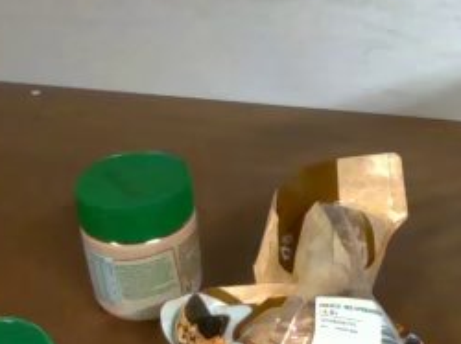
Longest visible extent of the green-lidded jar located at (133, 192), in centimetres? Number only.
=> 10.0
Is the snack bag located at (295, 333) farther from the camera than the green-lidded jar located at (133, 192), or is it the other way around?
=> green-lidded jar
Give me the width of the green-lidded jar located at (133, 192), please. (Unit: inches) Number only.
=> 2.4
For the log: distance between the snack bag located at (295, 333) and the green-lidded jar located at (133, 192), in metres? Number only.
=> 0.125
